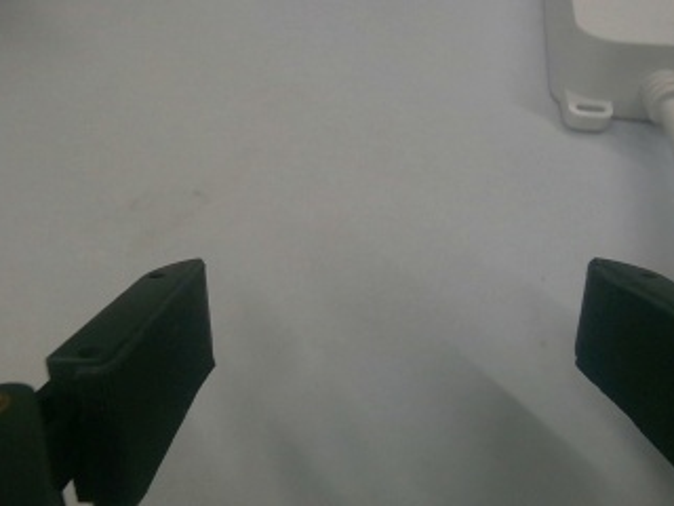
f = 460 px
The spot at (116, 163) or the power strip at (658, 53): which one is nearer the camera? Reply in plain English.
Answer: I'd say the power strip at (658, 53).
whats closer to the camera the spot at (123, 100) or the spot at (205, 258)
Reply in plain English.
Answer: That's the spot at (205, 258).
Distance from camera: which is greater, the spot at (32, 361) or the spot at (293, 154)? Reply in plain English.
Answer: The spot at (293, 154).
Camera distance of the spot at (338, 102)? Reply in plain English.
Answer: Close to 197 mm.
